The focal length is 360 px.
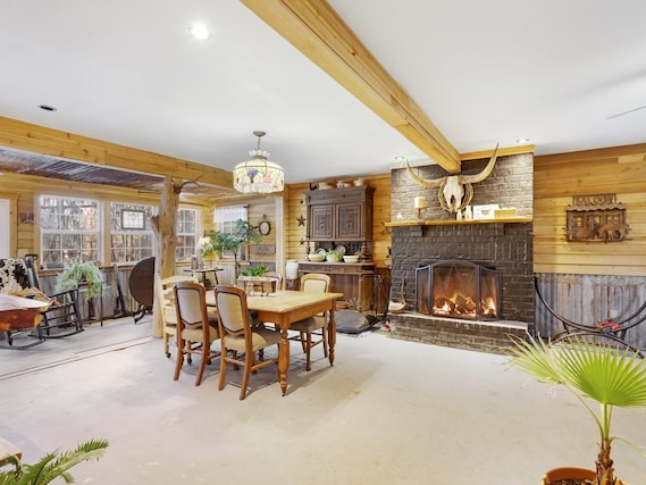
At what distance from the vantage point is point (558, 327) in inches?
178

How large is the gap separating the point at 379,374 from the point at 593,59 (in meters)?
3.04

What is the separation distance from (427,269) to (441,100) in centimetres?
247

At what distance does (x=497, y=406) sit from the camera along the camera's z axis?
2780mm

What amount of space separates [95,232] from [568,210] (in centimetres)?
748

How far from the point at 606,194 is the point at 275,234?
5.49 metres

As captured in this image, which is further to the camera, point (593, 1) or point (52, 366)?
point (52, 366)

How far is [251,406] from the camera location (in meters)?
2.82

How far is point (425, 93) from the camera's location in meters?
2.85

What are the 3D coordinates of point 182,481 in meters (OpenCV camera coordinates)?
(-0.76, 1.29, 1.97)

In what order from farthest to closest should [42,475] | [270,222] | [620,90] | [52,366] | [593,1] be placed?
[270,222] → [52,366] → [620,90] → [593,1] → [42,475]

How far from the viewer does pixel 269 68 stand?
2478 millimetres

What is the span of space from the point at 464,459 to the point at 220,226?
722 centimetres

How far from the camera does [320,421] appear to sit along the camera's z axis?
2571 millimetres

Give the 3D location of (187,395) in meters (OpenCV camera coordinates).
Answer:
(-1.12, 1.28, 3.03)

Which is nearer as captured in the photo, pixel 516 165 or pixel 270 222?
pixel 516 165

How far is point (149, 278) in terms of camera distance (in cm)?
591

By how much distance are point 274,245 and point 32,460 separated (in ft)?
17.8

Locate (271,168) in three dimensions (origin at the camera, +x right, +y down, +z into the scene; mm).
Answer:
(-485, -707, 3440)

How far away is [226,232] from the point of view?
27.0 ft

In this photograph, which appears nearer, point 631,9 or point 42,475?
point 42,475

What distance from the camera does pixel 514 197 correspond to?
440 centimetres

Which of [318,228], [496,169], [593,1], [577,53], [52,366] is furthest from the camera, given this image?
[318,228]
